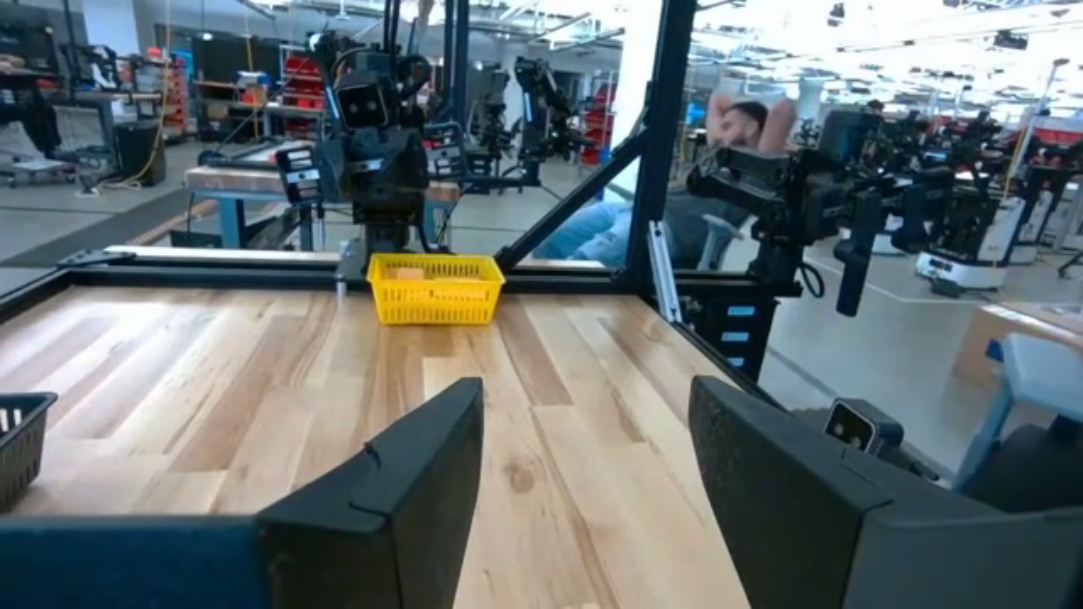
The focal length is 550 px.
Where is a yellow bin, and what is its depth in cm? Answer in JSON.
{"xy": [449, 298], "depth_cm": 62.7}
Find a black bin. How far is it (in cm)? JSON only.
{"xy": [24, 406], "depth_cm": 33.2}
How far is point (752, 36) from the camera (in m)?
4.017
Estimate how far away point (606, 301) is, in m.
0.770
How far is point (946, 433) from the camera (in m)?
2.391
